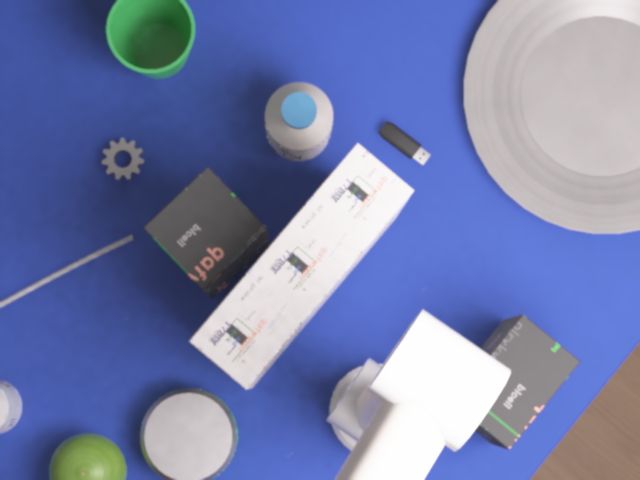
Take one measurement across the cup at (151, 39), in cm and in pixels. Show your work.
Physical size ≈ 7.4 cm
Endpoints: (108, 39), (193, 39)
Apparent size = 193 - 108 = 85 px
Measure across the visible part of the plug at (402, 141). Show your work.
Physical size ≈ 5.0 cm
Endpoints: (382, 126), (426, 160)
Apparent size = √((426 - 382)² + (160 - 126)²) = 56 px
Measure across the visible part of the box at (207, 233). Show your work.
Physical size ≈ 7.1 cm
Endpoints: (177, 263), (241, 202)
Apparent size = √((241 - 177)² + (263 - 202)²) = 88 px
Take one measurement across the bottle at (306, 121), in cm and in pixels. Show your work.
Physical size ≈ 5.7 cm
Endpoints: (265, 121), (332, 121)
Apparent size = 332 - 265 = 67 px
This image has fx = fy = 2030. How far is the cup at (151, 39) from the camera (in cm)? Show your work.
Distance from the camera = focal length · physical size / apparent size = 2030 · 7.4 / 85 = 176.7 cm
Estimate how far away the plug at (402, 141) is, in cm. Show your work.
Distance from the camera = focal length · physical size / apparent size = 2030 · 5.0 / 56 = 181.2 cm
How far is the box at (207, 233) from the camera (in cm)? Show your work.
Distance from the camera = focal length · physical size / apparent size = 2030 · 7.1 / 88 = 163.8 cm
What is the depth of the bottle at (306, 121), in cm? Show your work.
Distance from the camera = focal length · physical size / apparent size = 2030 · 5.7 / 67 = 172.7 cm
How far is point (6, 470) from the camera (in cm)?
180.8
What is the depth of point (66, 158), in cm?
182.9
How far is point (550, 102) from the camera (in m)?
1.835
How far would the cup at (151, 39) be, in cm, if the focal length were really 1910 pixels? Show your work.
Distance from the camera = focal length · physical size / apparent size = 1910 · 7.4 / 85 = 166.3 cm
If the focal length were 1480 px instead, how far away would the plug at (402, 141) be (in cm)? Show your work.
Distance from the camera = focal length · physical size / apparent size = 1480 · 5.0 / 56 = 132.1 cm
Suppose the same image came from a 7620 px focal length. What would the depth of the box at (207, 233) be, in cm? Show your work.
Distance from the camera = focal length · physical size / apparent size = 7620 · 7.1 / 88 = 614.8 cm
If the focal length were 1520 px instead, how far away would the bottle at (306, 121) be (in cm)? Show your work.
Distance from the camera = focal length · physical size / apparent size = 1520 · 5.7 / 67 = 129.3 cm
